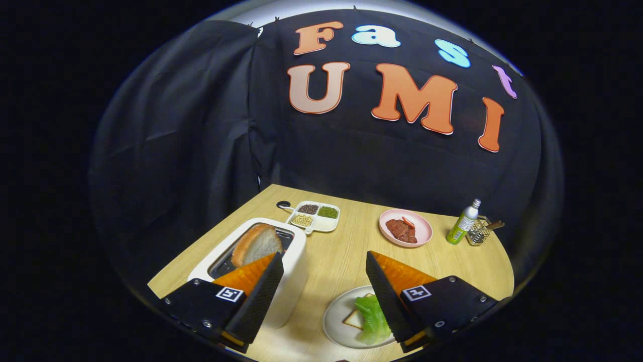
[request] In terms of depth, which comes first from the camera: the toaster at (296, 251) or the surface at (206, 235)?
[reply] the toaster at (296, 251)
[request] Depth estimate for the surface at (324, 301), please. No need to be exact.
[reply] 26 centimetres
[request] Which has the lower depth value, the surface at (426, 107) or the surface at (273, 156)?
[reply] the surface at (426, 107)
[request] Given the surface at (207, 156) and the surface at (459, 155), return the one farther from the camera.
[reply] the surface at (207, 156)
